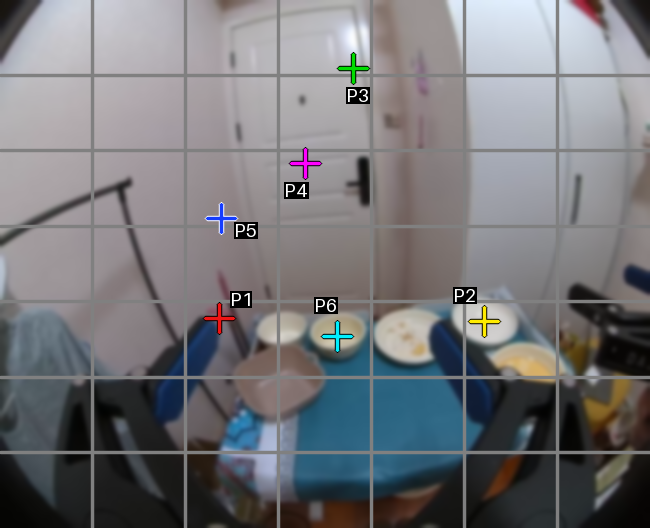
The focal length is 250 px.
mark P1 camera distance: 106.9 centimeters
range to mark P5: 117.1 centimeters
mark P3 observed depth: 108.6 centimeters
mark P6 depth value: 58.7 centimeters
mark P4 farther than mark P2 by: 76.0 centimeters
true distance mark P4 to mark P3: 63.0 centimeters
